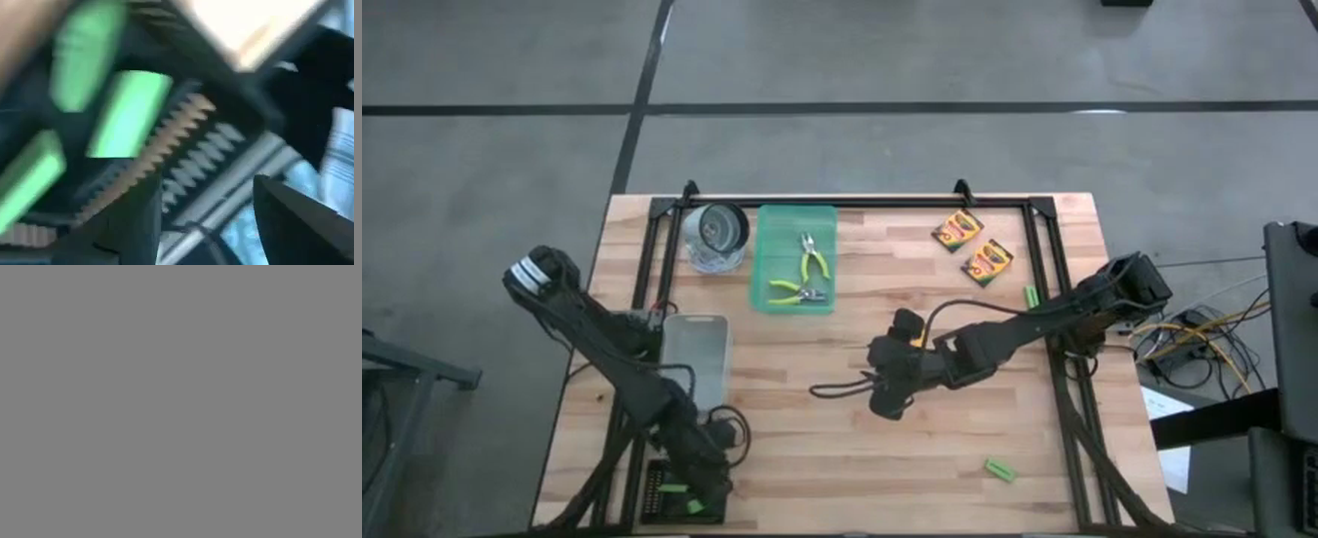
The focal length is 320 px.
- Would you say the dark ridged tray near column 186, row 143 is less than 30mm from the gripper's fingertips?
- no
